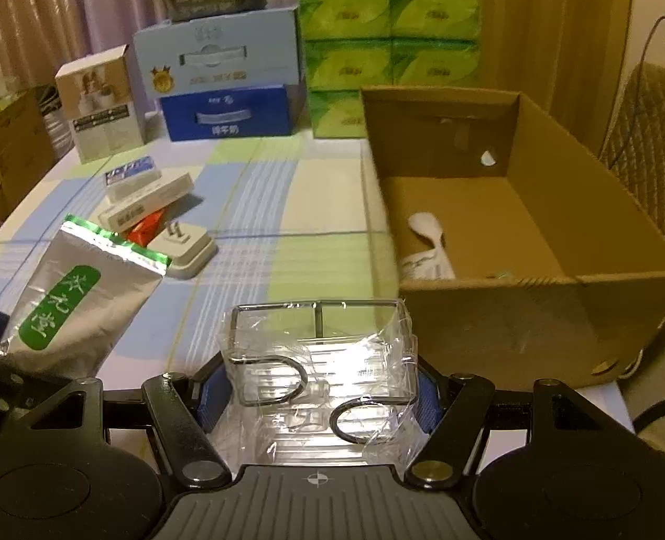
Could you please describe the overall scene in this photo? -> A black gripper is in front of a table covered with a plaid cloth, with a plastic-wrapped metal rack between its jaws. An open cardboard box stands on the right, and a silver and green pouch and some small white items are on the left. Cartons and stacked green packages line the back of the table.
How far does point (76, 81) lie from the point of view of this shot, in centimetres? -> 50.4
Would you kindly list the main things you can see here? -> Gripper, wrapped metal rack, cardboard box, white spoon, silver pouch, white plug adapter, cartons, green packages, plaid tablecloth
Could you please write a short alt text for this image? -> A black gripper at a plastic-wrapped metal rack on a cluttered table with a plaid cloth.
